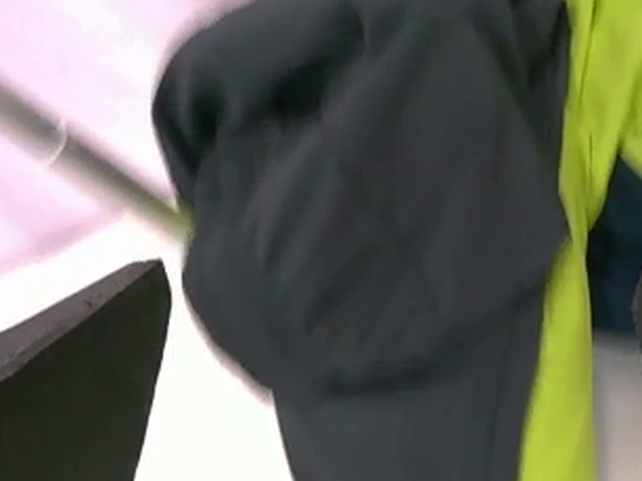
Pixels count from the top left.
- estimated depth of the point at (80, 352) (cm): 11
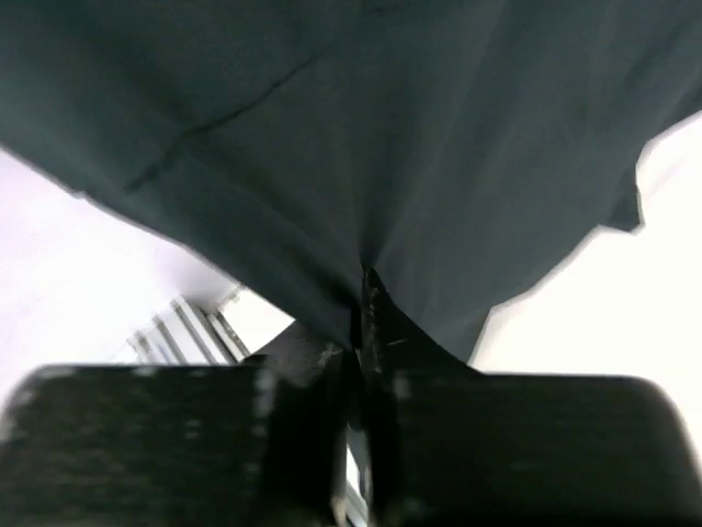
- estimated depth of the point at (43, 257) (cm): 41
